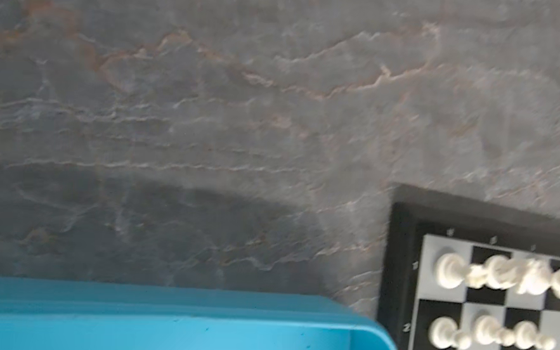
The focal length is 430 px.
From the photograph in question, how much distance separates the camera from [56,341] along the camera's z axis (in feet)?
0.622

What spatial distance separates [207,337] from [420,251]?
11.4 cm

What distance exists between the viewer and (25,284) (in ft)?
0.587

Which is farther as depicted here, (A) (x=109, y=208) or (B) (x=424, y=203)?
(B) (x=424, y=203)

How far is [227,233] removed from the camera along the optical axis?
211mm

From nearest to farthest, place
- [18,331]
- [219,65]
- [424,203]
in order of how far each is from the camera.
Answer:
[18,331]
[219,65]
[424,203]

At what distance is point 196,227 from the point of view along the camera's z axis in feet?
0.682

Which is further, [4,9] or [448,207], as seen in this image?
[448,207]

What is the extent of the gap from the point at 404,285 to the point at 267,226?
3.03 inches

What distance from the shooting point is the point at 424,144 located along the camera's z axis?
23.9 centimetres

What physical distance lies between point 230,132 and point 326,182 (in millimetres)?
51

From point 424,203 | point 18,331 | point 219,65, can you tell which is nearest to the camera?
point 18,331

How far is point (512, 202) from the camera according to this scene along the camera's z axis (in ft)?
0.827

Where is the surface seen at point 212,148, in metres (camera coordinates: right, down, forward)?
(-0.028, -0.010, 0.212)

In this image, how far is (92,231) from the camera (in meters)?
0.198

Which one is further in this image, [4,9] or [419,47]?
[419,47]

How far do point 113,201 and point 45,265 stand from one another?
0.035 m

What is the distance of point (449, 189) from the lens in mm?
241

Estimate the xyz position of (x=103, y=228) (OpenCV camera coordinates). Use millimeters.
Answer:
(-72, 23, 200)

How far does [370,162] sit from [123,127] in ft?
0.381

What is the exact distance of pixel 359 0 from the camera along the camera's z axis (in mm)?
235

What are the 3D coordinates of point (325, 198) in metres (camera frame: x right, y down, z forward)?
(0.025, 0.012, 0.224)

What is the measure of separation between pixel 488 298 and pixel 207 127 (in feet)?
0.573
